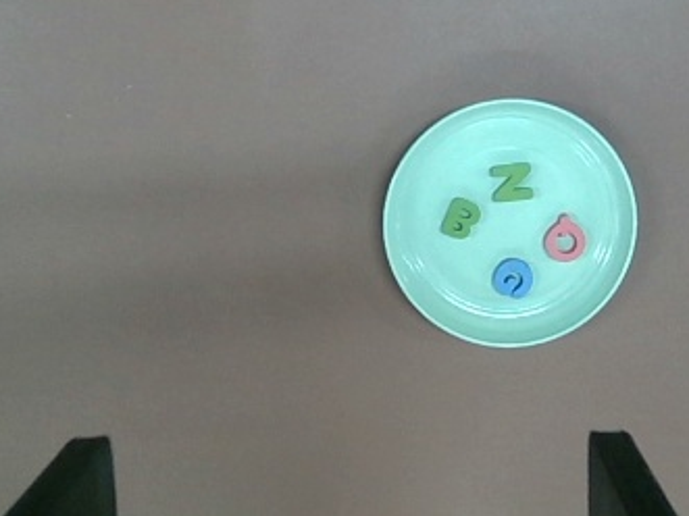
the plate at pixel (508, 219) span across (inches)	7.8
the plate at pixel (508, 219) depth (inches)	25.6
